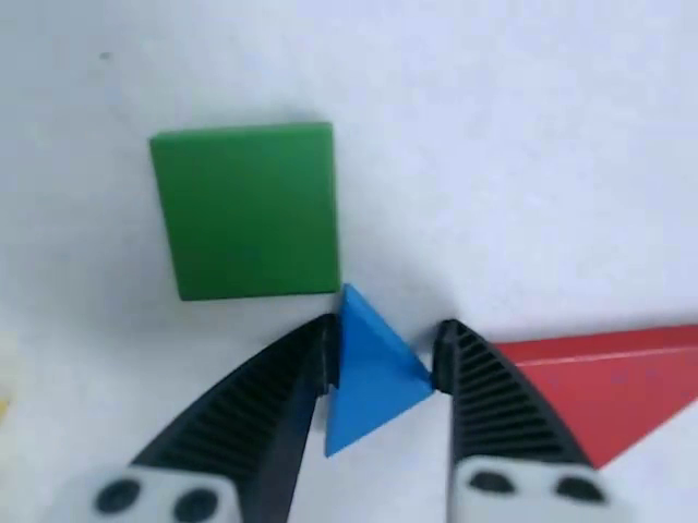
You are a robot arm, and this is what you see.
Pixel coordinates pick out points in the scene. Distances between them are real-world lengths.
**Question:** What's the length of the vector from the spot at (426, 339) to the spot at (268, 312)? No need to be exact.
**Answer:** About 38 mm

**Question:** What's the length of the vector from the spot at (274, 496) to the spot at (339, 406)? No need to be exact.
**Answer:** About 34 mm

**Question:** What's the length of the vector from the spot at (85, 416) to the spot at (638, 259)? No need to be exact.
**Answer:** About 138 mm

**Question:** What is the distance between the camera and the spot at (85, 416)? No need to be exact.
**Answer:** About 125 mm

**Question:** I'd like the distance from the camera to the spot at (426, 339). No need to be exact.
**Answer:** About 119 mm

**Question:** Which is further off, the spot at (274, 496) or the spot at (268, 312)?
**Answer:** The spot at (268, 312)

